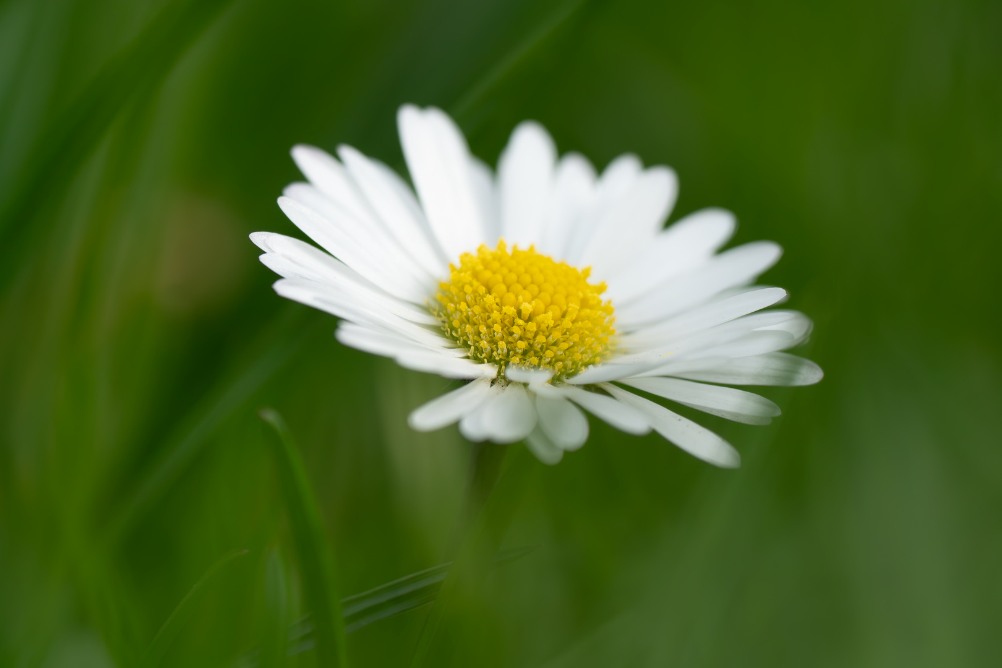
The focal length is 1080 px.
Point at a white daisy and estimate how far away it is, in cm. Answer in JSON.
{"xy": [539, 289], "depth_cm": 4.6}
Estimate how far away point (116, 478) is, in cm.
4.8
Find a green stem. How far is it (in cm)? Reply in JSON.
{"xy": [476, 491], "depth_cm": 3.9}
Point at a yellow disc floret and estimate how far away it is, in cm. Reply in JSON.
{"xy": [524, 312], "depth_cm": 4.5}
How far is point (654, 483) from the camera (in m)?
0.055
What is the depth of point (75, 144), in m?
0.042
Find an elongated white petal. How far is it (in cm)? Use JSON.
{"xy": [714, 339], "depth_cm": 3.9}
